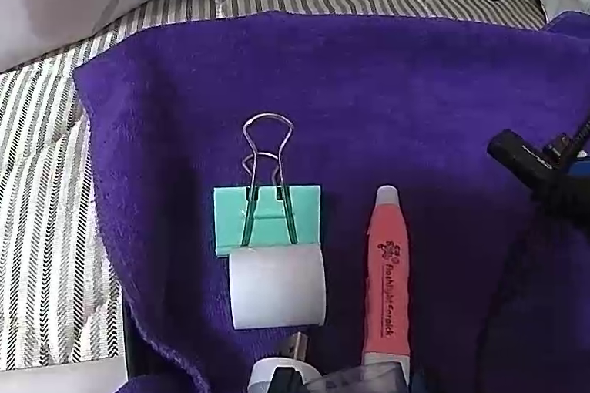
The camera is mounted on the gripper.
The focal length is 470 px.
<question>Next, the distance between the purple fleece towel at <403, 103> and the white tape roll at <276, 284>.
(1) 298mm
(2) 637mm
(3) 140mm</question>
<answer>3</answer>
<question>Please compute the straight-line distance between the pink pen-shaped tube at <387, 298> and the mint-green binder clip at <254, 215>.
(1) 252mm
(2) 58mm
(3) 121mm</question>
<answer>2</answer>
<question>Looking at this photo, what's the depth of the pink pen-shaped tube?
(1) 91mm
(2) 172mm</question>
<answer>2</answer>
